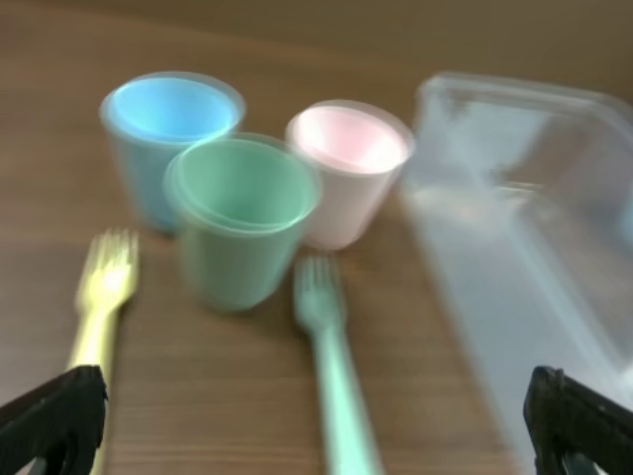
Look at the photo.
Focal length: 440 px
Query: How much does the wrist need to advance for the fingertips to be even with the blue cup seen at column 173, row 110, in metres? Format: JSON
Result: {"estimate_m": 0.239}
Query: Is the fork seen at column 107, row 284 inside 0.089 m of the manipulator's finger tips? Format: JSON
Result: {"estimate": false}
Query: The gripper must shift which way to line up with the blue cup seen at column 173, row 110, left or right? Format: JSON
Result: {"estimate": "left"}
